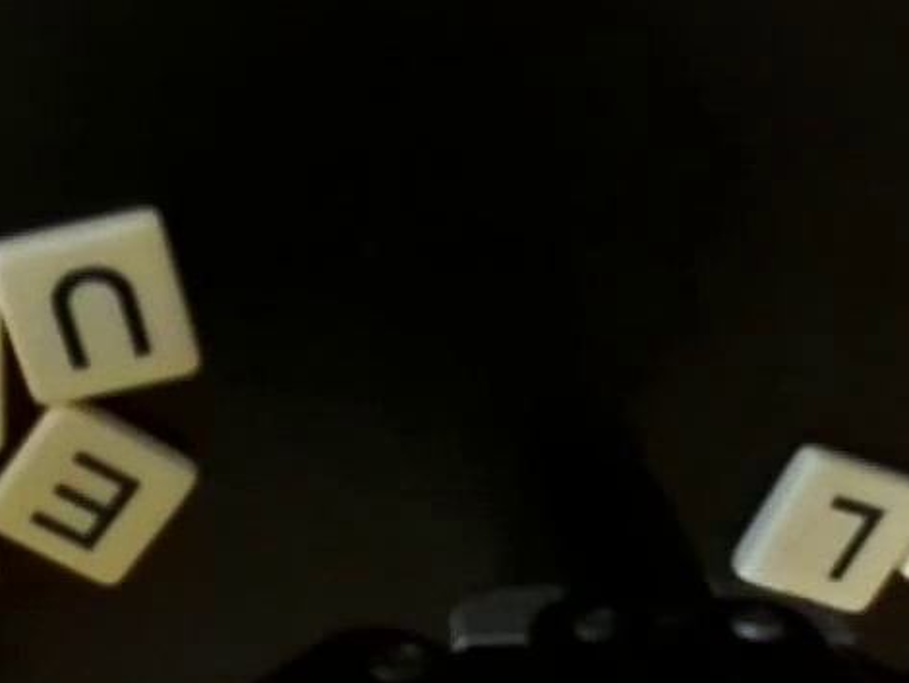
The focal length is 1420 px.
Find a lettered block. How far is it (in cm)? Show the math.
Pixel: (93, 484)
Endpoints: (17, 455), (159, 531)
Size in pixels = sqrt((159 - 17)^2 + (531 - 455)^2) = 161 px
Physical size: about 1.9 cm
Distance = focal length * physical size / size in pixels = 1420 * 1.9 / 161 = 16.8 cm
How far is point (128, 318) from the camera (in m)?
0.15
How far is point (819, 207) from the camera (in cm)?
15.6
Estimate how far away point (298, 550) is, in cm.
17.2
